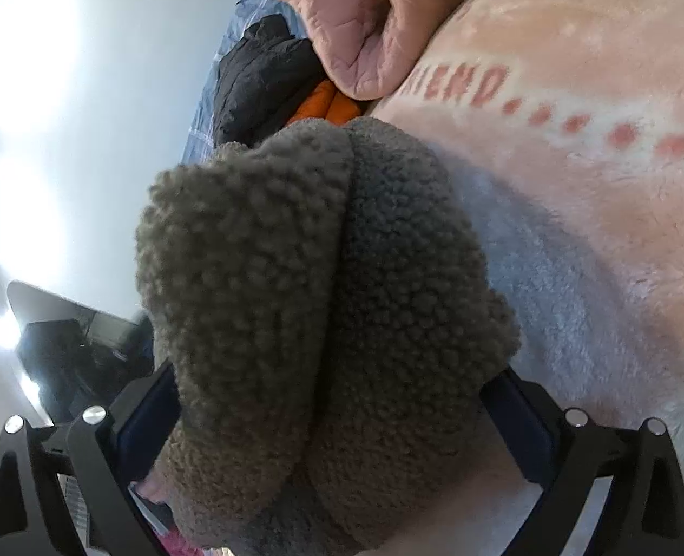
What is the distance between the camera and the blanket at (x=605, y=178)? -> Somewhere near 9.2 cm.
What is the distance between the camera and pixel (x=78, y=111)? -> Somewhere near 99.1 cm.
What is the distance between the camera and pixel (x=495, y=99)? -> Somewhere near 14.5 cm.
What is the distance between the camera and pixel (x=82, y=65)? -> Somewhere near 85.6 cm.
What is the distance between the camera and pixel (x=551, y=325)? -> Somewhere near 11.0 cm.
